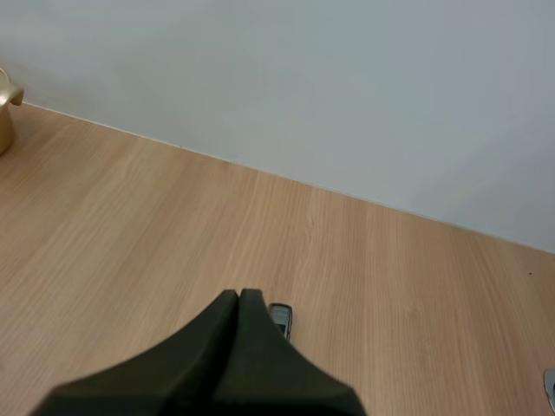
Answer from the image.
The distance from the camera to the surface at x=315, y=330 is 0.347 m.
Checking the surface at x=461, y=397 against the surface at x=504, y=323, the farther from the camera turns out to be the surface at x=504, y=323.
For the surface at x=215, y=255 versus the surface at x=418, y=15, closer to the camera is the surface at x=418, y=15.
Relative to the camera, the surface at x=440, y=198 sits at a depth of 0.465 m.
